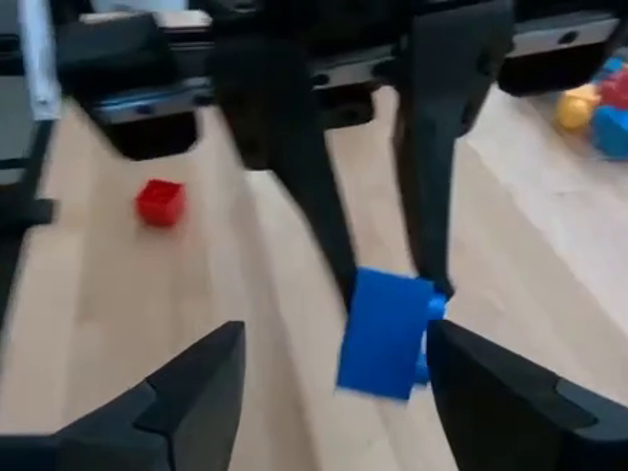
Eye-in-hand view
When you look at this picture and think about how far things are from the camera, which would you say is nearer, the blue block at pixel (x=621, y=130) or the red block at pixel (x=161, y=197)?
The red block, I think.
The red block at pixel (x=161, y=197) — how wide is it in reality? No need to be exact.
Something like 4 cm.
